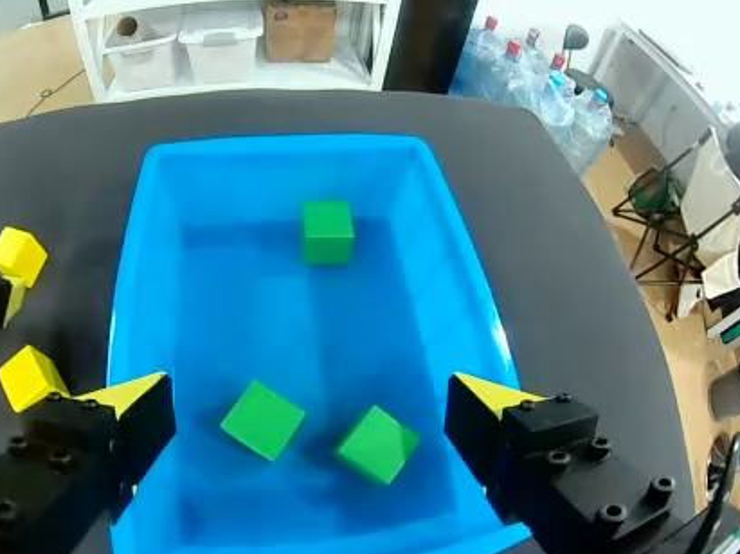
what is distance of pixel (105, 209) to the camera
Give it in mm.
237 millimeters
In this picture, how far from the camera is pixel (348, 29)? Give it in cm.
147.2 centimeters
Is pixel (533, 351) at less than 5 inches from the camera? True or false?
False
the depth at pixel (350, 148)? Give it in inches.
8.4 inches
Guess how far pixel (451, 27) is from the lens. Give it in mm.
1234 millimeters
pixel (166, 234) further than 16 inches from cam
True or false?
False
